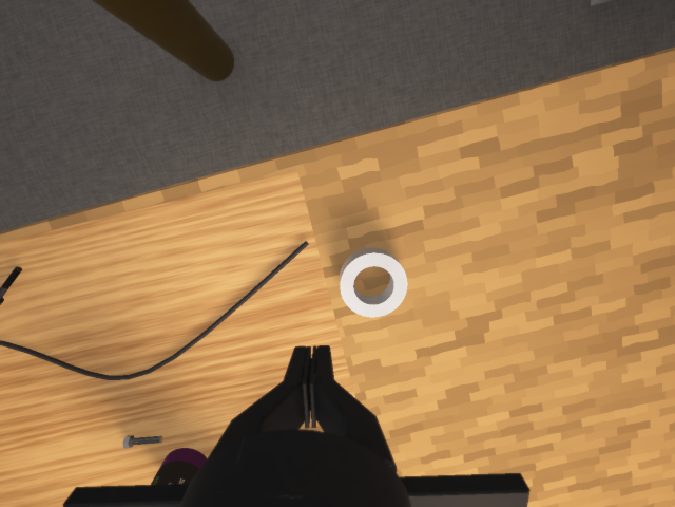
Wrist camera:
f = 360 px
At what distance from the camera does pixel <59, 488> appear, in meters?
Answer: 0.345 m
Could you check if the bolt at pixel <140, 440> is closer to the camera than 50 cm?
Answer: Yes
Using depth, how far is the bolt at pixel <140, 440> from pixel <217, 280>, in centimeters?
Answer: 17.0 cm
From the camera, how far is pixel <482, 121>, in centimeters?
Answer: 27.2 cm
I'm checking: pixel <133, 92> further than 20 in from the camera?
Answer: Yes
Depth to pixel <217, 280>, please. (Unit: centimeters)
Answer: 29.8 cm
